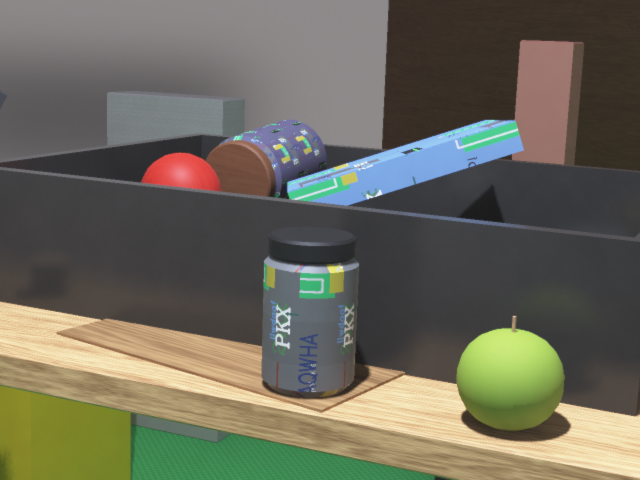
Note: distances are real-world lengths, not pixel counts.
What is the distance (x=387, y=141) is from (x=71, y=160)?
5461mm

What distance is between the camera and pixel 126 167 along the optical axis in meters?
1.14

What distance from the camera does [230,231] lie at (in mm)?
820

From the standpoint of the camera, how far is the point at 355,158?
1186 millimetres

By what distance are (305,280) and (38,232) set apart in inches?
12.56

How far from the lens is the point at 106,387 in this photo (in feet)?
2.49

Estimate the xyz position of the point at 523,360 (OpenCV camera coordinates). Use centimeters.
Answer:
(12.6, 7.5, 64.5)

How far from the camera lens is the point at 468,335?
74.8 cm

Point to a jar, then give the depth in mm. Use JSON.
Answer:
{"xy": [309, 311], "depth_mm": 696}

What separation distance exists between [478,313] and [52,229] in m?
0.38

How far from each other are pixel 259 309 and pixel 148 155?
0.41 metres

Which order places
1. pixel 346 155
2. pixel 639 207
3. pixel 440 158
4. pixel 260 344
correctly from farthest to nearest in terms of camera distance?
pixel 346 155 → pixel 639 207 → pixel 440 158 → pixel 260 344

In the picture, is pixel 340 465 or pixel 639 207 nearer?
pixel 639 207

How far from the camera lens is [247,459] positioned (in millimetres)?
2887

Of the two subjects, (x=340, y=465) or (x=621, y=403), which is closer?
(x=621, y=403)

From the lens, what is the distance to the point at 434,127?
19.791ft

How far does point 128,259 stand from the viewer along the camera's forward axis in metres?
0.87

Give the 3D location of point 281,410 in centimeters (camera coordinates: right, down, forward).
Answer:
(-2.6, 11.5, 70.2)
